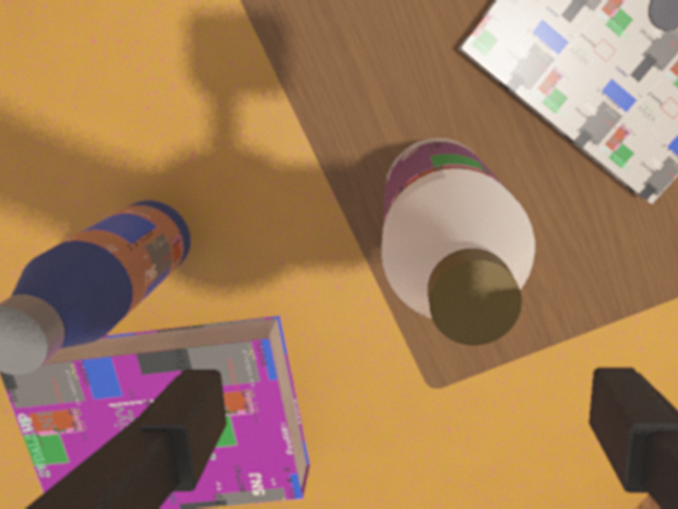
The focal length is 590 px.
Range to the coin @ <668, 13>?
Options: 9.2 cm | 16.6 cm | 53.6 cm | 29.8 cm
29.8 cm

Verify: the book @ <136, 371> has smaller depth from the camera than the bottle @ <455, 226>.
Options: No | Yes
No

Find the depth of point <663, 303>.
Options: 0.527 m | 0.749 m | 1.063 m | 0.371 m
0.371 m

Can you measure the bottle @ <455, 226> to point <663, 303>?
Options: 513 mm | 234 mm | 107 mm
234 mm

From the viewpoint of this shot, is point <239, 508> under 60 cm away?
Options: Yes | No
Yes

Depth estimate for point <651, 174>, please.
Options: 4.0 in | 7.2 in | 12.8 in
12.8 in

